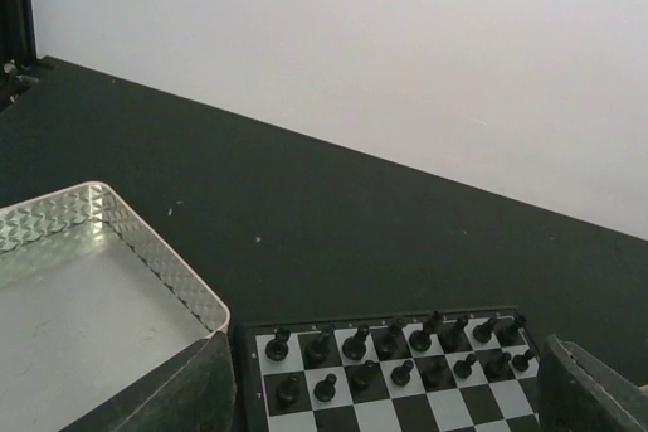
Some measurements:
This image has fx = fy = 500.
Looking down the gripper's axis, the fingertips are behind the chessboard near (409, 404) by 202 mm.
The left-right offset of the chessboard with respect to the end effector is 16 mm to the right.
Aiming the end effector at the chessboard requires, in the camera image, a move down.
